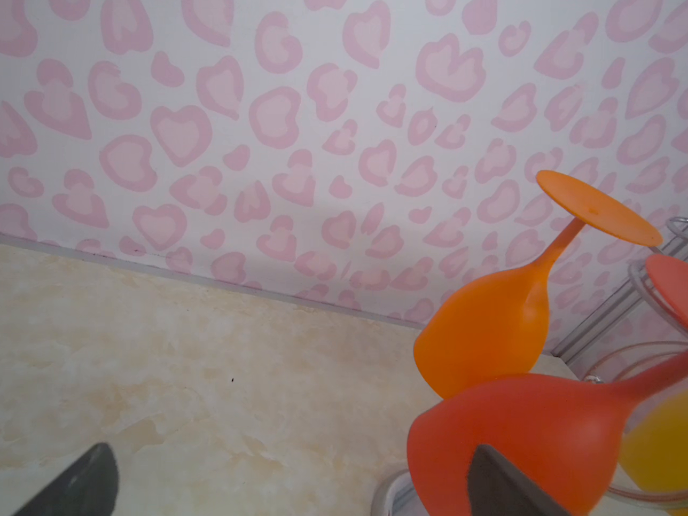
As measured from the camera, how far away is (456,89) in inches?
19.86

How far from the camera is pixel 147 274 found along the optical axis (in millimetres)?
471

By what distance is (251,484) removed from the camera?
13.37 inches

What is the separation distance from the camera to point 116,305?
16.12 inches

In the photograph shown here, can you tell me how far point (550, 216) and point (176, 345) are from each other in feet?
2.08

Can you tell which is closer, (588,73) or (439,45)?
(439,45)

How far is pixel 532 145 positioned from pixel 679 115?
8.92 inches

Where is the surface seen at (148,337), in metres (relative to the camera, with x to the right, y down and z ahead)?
(-0.236, 0.090, 0.399)

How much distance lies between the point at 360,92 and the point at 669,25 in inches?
16.32

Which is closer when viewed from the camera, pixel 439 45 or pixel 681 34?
pixel 439 45

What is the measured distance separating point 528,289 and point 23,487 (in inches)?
15.89

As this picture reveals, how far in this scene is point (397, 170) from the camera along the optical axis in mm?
544

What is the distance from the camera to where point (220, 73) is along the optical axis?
40.5 cm

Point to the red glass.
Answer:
(527, 427)

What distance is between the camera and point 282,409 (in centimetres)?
42.0

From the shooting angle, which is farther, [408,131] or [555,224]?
[555,224]

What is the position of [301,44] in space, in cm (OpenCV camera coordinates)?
(-5.2, -23.4, 41.7)

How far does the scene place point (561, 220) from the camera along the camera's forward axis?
0.69 meters
